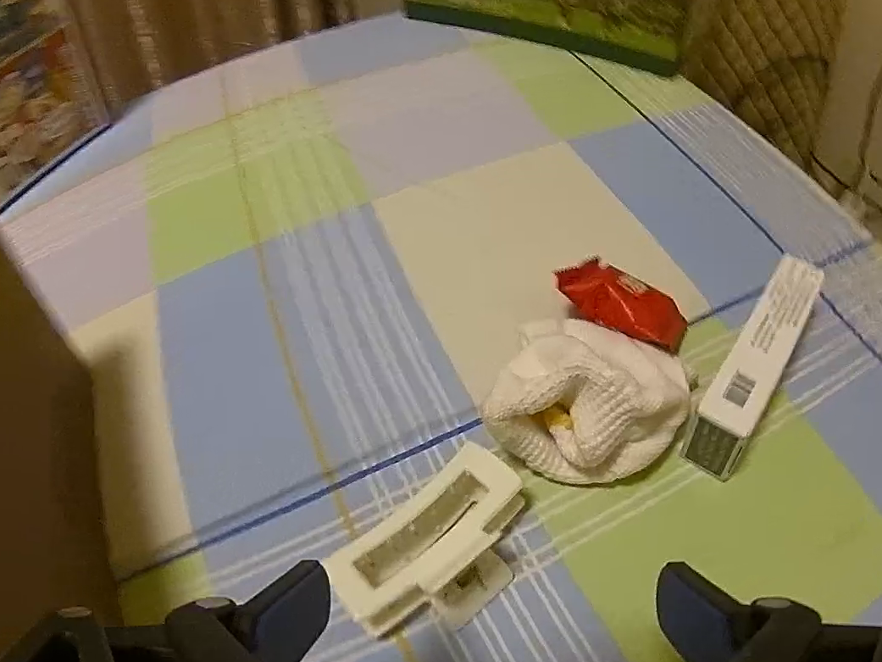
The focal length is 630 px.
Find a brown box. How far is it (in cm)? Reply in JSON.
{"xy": [15, 422], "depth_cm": 19.4}
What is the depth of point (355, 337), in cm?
31.7
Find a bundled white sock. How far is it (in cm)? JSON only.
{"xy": [586, 408], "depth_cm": 24.7}
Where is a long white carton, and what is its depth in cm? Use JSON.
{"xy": [761, 363], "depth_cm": 26.6}
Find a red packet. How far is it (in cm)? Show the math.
Location: (620, 298)
Edges: (557, 270), (683, 339)
Apparent size = √((683 − 557)² + (339 − 270)²) = 144 px
Physical size ≈ 7.2 cm
Depth = focal length × physical size / apparent size = 630 × 7.2 / 144 = 31.5 cm
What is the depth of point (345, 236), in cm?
35.6
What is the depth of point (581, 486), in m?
0.28
